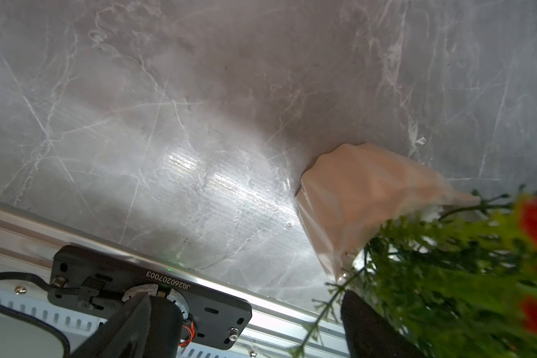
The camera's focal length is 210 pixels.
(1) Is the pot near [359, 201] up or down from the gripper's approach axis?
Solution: up
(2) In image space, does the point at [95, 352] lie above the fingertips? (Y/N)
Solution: N
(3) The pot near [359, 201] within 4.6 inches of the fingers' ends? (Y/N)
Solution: Y
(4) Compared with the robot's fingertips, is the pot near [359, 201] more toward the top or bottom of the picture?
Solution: top
